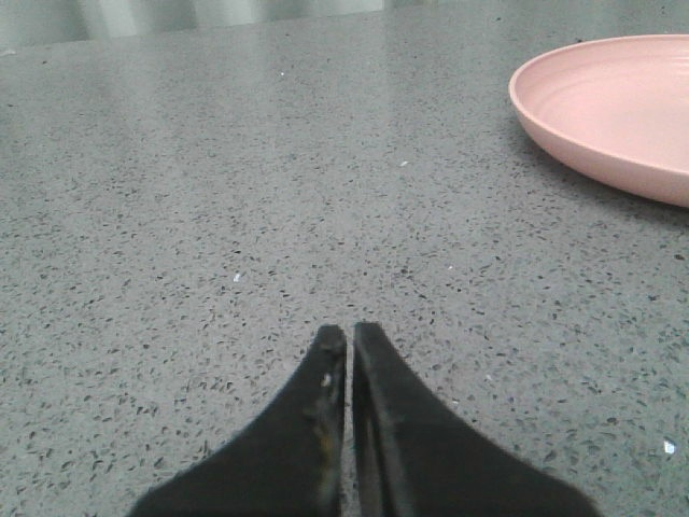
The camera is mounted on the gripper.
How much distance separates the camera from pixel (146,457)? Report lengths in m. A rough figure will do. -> 0.15 m
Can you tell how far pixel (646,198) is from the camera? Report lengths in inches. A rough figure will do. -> 10 in
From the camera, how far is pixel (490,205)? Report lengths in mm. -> 250 mm
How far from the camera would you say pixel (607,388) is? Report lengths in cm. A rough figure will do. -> 16 cm
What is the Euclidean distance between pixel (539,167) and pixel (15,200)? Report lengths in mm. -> 281 mm
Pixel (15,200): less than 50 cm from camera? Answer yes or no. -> Yes
